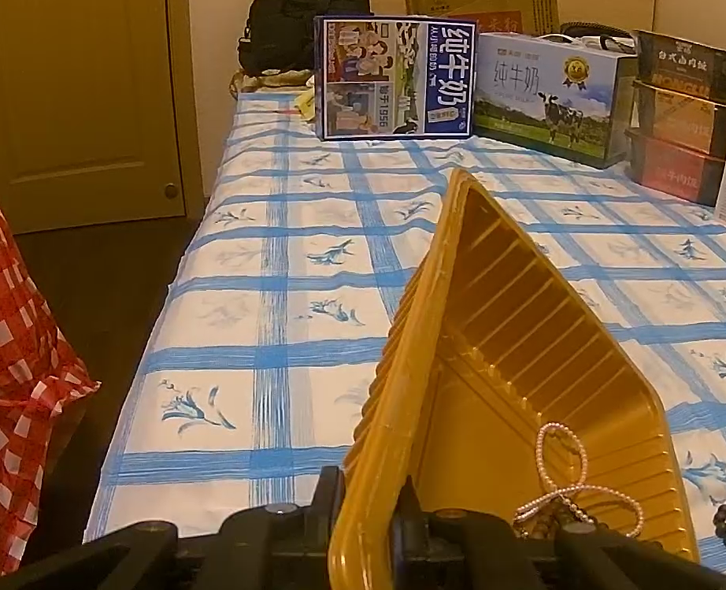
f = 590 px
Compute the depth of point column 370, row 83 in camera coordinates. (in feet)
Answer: 3.2 ft.
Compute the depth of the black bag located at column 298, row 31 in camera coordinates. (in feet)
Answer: 5.1 ft.
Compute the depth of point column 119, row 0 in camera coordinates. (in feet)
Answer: 5.2 ft.
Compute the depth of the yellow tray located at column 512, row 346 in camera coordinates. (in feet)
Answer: 1.1 ft.
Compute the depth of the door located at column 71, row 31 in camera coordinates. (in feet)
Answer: 5.3 ft.
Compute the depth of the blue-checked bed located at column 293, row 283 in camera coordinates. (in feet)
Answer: 1.8 ft.
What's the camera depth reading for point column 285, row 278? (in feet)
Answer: 1.8 ft.
